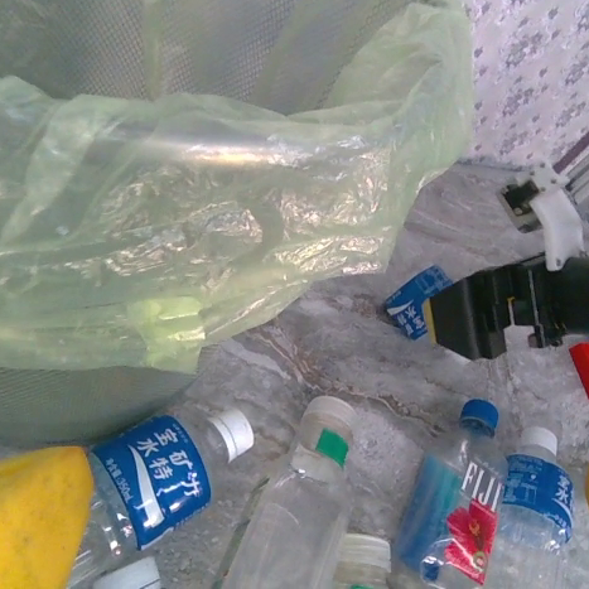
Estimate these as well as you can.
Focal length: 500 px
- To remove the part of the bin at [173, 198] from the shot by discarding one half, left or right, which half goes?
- left
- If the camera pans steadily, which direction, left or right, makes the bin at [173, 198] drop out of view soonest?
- right
